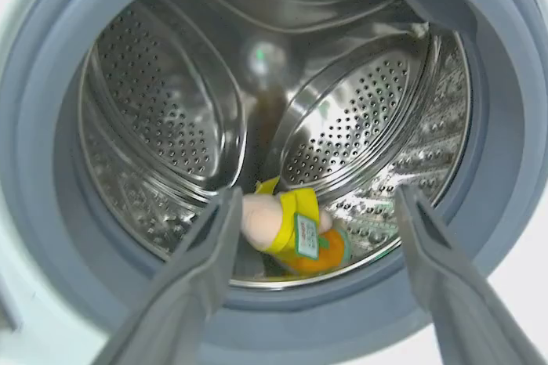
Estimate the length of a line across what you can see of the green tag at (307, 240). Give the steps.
Actual span ≈ 4.7 cm
Opposite edges: (307, 217), (307, 257)
Span in the image = 257 − 217 = 40 px
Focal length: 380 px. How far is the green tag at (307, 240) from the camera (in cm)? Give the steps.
Distance = focal length × actual span ÷ span in the image = 380 × 4.7 ÷ 40 = 44.6 cm
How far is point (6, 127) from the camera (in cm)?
18.5
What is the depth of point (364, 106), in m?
0.63
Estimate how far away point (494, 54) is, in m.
0.23
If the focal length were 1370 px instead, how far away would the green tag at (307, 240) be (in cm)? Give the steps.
Distance = focal length × actual span ÷ span in the image = 1370 × 4.7 ÷ 40 = 161.0 cm
